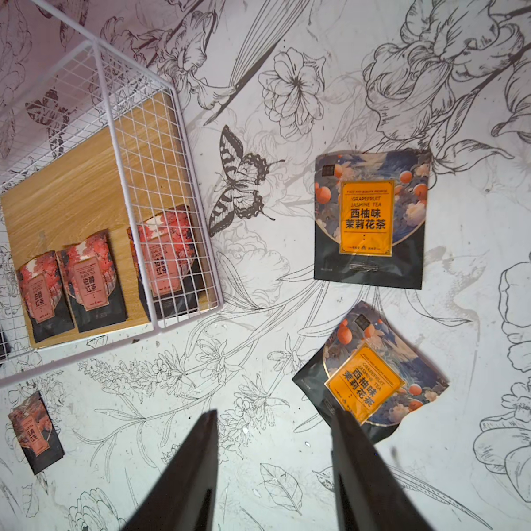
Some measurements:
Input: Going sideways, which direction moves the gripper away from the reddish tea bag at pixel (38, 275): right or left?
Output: Right
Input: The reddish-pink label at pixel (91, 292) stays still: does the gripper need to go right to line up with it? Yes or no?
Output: No
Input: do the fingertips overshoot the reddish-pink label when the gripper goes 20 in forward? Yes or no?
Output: Yes
